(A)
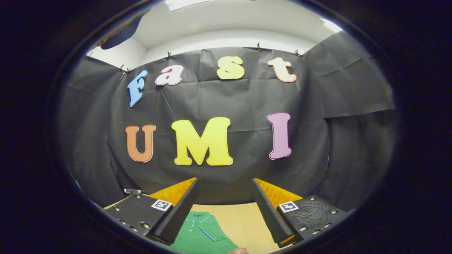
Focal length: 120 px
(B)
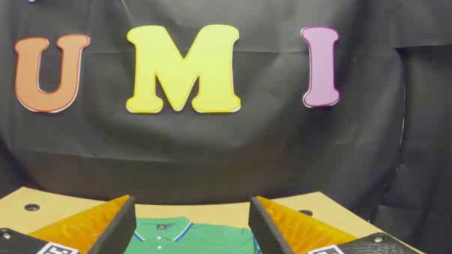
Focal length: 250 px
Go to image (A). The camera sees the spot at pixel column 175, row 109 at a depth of 26.0 inches.
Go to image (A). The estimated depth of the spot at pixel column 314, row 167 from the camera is 23.7 inches.
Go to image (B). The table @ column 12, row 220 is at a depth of 17.2 inches.
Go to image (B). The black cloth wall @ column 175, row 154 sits 29.1 inches from the camera.
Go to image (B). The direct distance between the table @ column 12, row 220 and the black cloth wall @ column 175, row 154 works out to 22.9 inches.
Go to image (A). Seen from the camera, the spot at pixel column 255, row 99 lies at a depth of 26.6 inches.
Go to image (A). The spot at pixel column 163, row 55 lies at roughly 27.9 inches from the camera.
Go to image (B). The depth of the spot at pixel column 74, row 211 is 23.6 inches.
